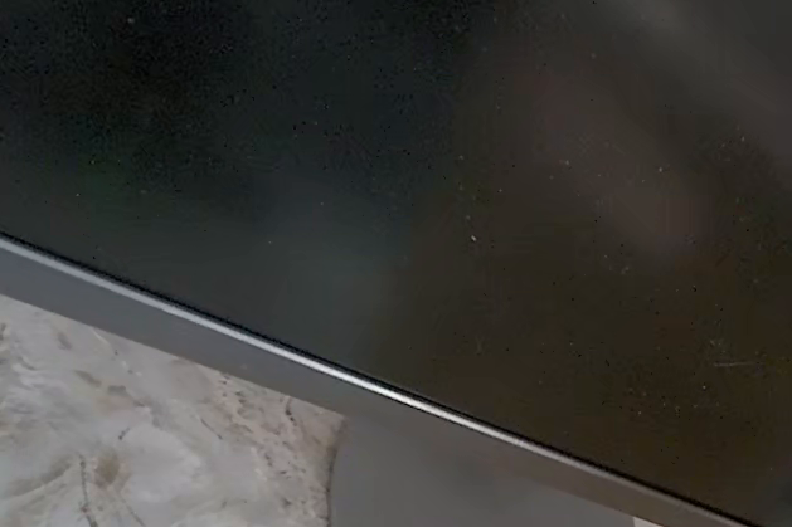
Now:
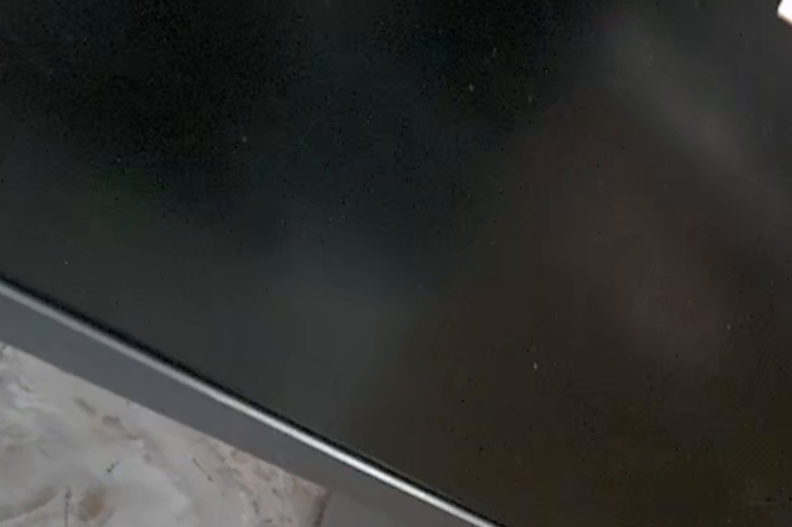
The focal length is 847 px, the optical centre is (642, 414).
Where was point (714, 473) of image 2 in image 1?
[679, 336]
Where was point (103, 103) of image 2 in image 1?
out of view
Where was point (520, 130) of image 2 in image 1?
out of view
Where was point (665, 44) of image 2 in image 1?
out of view
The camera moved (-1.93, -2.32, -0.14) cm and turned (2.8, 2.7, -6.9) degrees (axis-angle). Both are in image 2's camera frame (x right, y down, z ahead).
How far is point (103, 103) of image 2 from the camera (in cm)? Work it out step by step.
Match in image 1: out of view, so can't triangulate
Depth by eye ≈ 14.6 cm
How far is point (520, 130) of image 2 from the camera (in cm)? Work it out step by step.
Match in image 1: out of view, so can't triangulate
Depth by eye ≈ 15.6 cm
